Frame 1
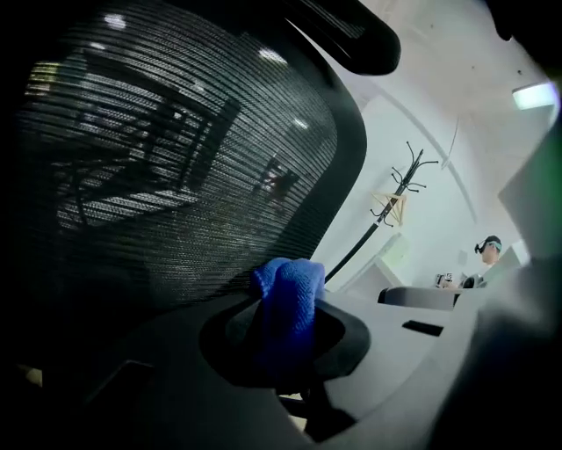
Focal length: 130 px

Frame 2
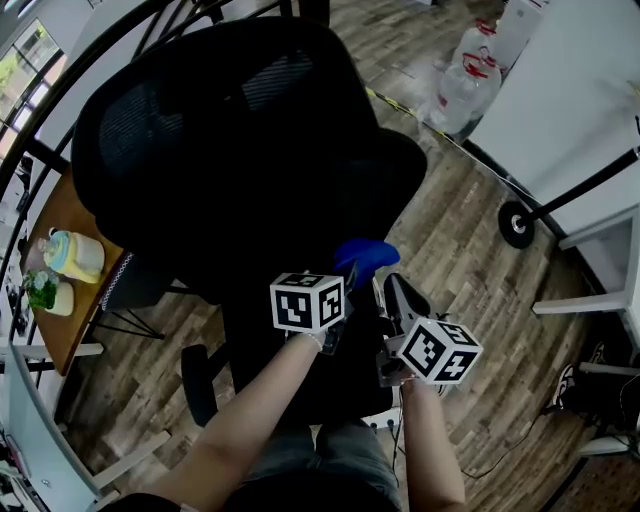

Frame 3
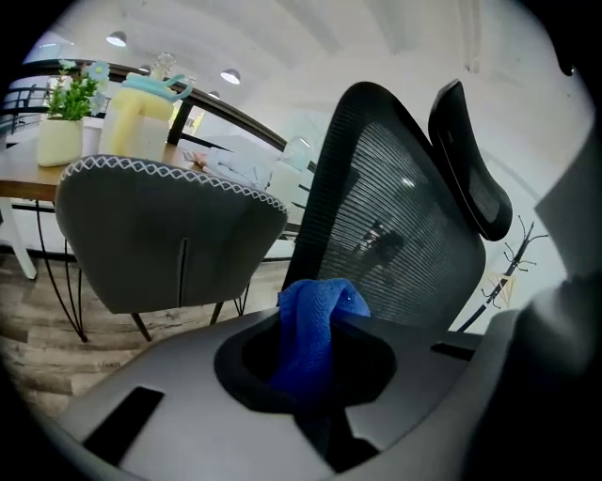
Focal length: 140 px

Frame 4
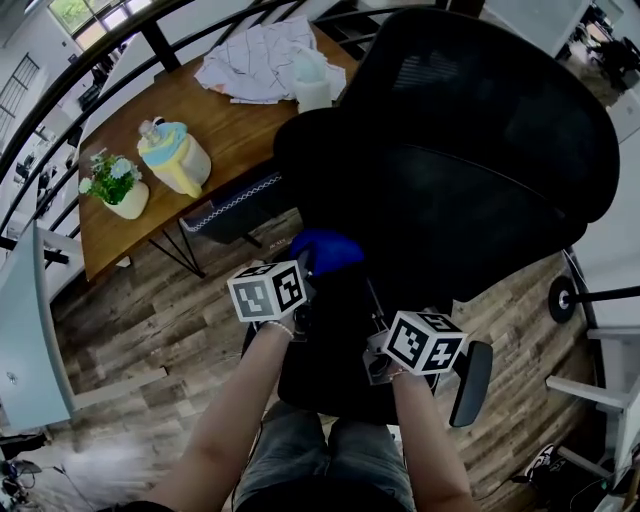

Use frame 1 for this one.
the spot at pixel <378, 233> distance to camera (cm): 115
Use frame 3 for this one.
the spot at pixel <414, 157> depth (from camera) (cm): 13
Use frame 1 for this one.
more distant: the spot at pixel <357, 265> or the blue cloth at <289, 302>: spot at pixel <357, 265>
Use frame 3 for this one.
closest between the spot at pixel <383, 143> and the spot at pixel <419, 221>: spot at pixel <383, 143>
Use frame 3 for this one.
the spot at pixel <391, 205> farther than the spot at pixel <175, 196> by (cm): 3
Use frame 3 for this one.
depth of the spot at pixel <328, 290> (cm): 9
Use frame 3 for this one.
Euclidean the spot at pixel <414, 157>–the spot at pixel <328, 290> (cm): 19
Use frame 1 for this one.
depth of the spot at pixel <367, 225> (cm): 114
